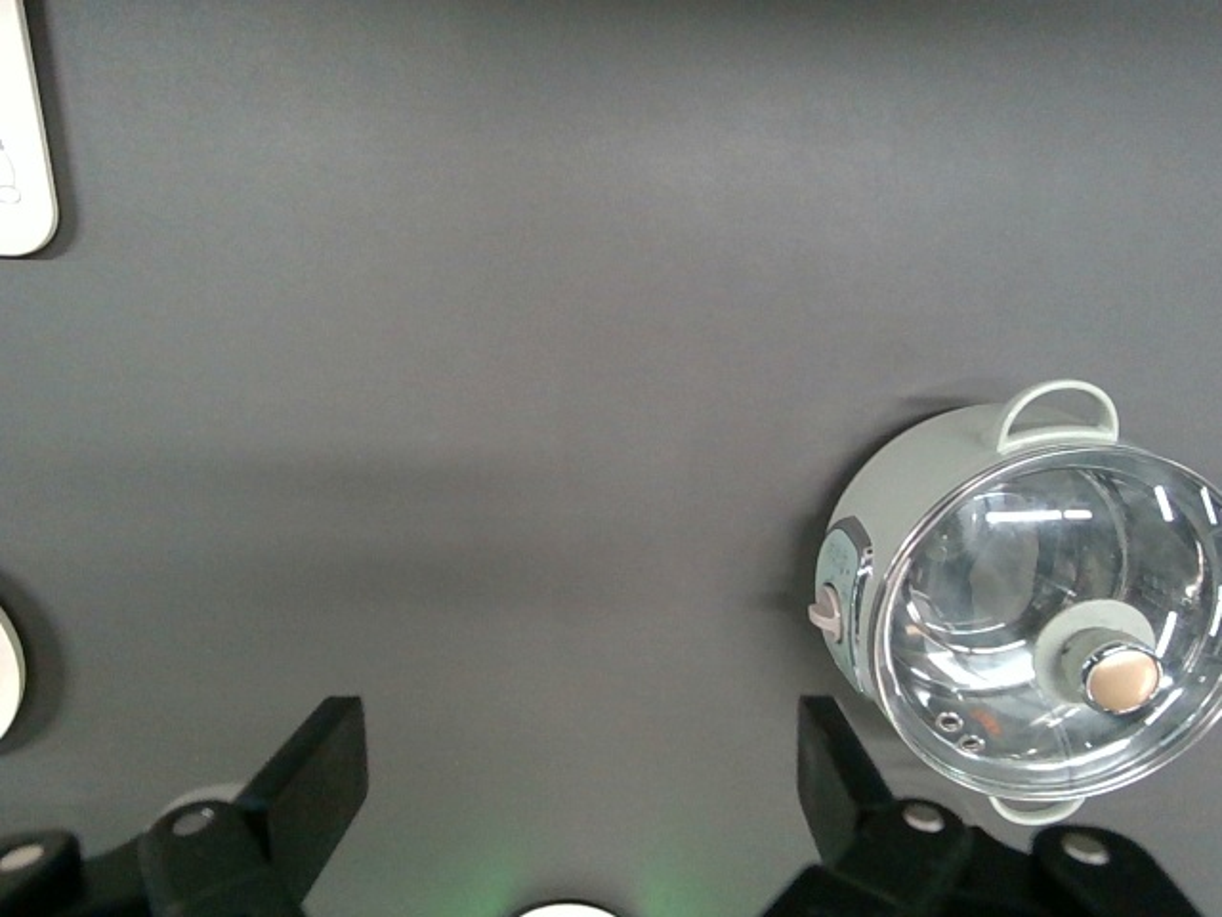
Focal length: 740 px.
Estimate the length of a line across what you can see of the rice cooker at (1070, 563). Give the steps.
Actual span ≈ 23.7 cm
Edge pixels: (899, 735), (1172, 462)
Apparent span = √((1172 - 899)² + (735 - 462)²) = 386 px
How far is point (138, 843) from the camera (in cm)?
10.5
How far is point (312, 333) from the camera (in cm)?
54.6
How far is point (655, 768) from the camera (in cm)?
63.6
